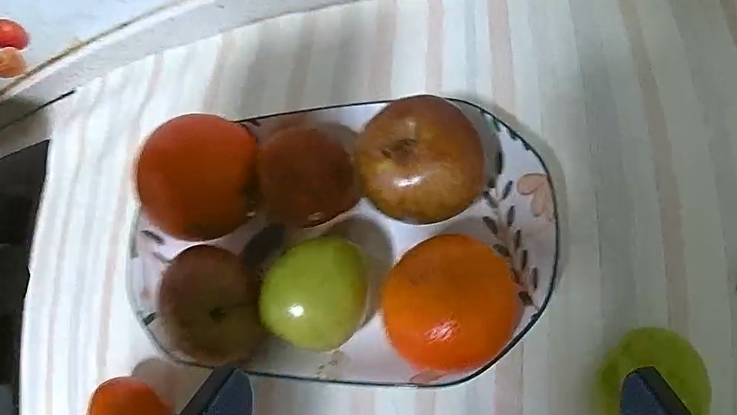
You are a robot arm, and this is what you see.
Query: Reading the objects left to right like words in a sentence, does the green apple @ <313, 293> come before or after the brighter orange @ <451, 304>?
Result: before
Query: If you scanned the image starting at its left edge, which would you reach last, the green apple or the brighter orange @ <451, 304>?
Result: the brighter orange
